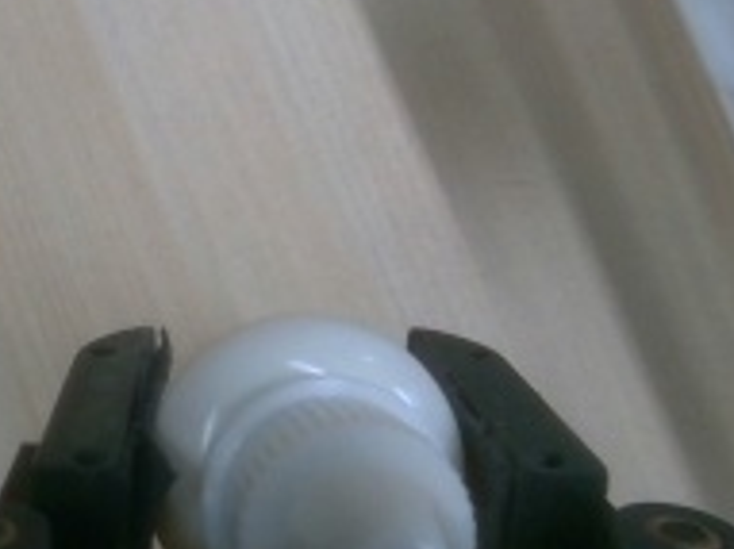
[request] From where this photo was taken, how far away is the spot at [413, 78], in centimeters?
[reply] Approximately 16.4 centimeters.
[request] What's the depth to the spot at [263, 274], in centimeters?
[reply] Looks like 15.4 centimeters.
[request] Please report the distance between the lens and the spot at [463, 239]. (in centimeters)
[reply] The depth is 16.4 centimeters.
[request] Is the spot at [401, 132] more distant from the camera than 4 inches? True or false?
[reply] True
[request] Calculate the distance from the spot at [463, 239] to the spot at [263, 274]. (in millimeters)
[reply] I get 38 millimeters.
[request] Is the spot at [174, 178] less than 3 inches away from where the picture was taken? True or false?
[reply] False
